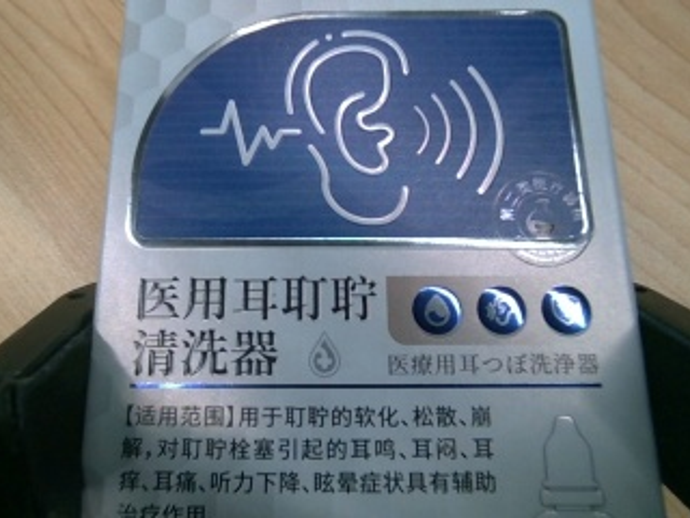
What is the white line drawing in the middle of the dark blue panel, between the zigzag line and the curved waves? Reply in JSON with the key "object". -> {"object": "ear"}
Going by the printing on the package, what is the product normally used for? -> Softening and cleaning out earwax.
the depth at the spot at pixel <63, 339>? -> 0.062 m
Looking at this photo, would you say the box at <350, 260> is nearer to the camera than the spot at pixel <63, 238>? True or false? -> True
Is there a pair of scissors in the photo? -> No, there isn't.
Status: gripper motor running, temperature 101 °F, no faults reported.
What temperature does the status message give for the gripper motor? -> The gripper motor's temperature is given as 101 °F.
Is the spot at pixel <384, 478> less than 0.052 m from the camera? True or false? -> False
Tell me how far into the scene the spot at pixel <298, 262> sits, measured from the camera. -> 0.071 m
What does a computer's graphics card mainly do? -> It processes and renders the images that are shown on the screen.
